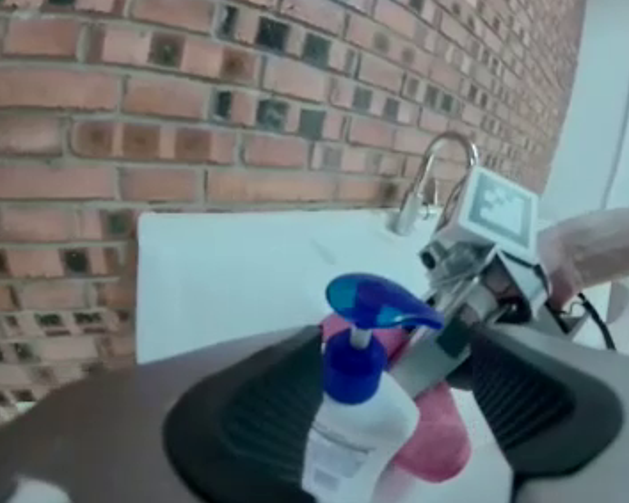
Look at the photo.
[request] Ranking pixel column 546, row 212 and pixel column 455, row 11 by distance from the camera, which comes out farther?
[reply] pixel column 546, row 212
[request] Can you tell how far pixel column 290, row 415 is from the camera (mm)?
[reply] 85
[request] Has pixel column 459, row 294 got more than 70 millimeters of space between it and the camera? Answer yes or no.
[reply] Yes.
